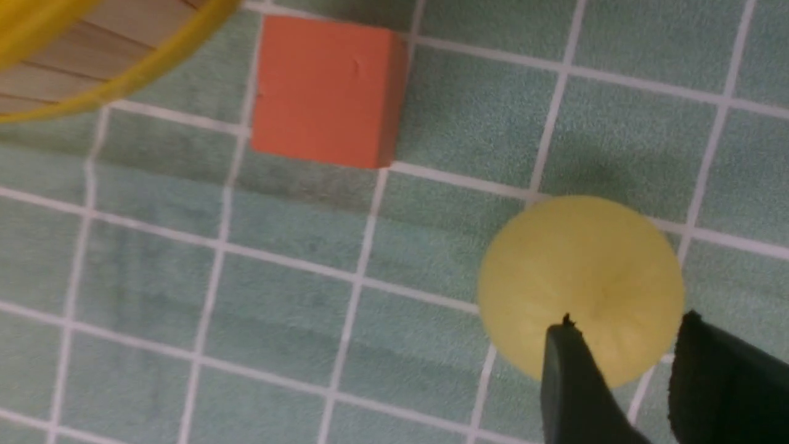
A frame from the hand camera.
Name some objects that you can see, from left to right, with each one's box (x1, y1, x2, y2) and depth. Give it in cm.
- yellow bowl: [0, 0, 240, 123], 14.7 cm
- red block: [251, 16, 408, 168], 14.9 cm
- yellow round object: [478, 196, 684, 388], 14.1 cm

